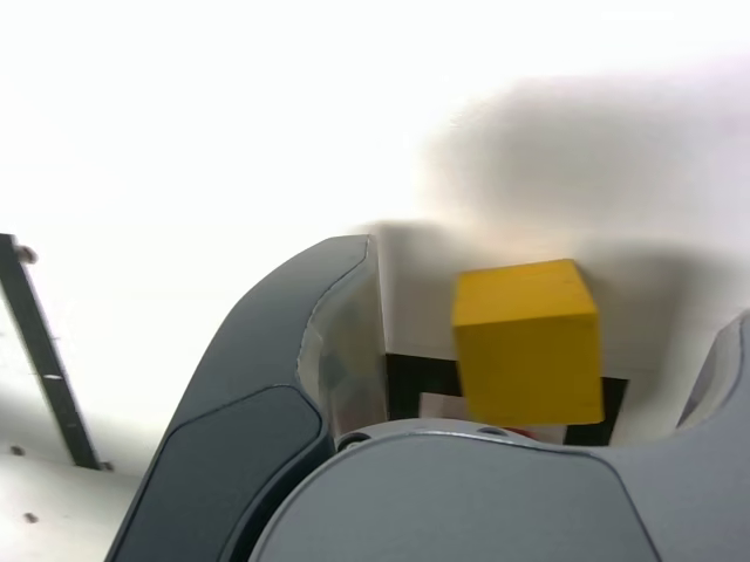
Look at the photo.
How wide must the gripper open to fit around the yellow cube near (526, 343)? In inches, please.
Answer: 1.6 inches.
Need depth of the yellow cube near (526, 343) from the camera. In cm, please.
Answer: 13.5 centimetres.
